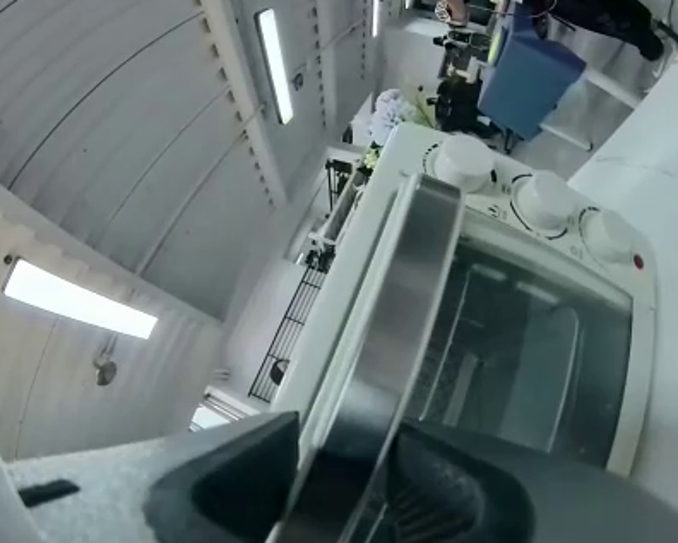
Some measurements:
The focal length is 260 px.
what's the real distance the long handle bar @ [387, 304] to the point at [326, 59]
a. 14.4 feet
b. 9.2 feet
a.
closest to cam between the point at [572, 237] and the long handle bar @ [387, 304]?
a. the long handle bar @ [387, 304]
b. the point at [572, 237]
a.
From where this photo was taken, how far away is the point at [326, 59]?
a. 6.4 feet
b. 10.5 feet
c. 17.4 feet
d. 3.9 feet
b.
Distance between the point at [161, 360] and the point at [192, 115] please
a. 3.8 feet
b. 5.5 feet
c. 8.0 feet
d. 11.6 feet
c.
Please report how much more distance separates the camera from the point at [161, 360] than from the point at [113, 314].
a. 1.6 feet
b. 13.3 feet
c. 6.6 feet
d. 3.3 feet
d.
